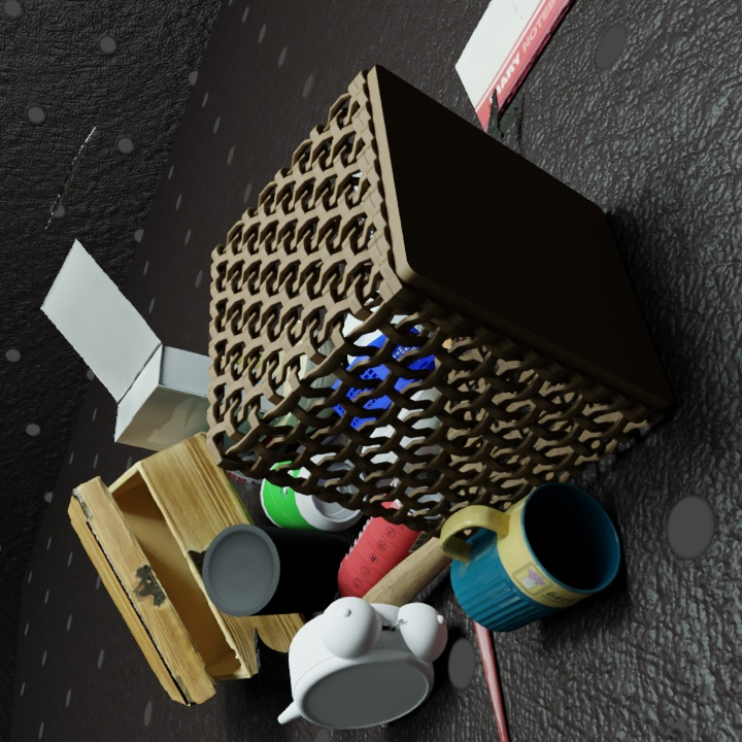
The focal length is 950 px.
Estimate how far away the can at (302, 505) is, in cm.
108.4
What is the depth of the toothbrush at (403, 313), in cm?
100.5
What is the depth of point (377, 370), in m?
0.943
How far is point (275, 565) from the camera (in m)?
0.929
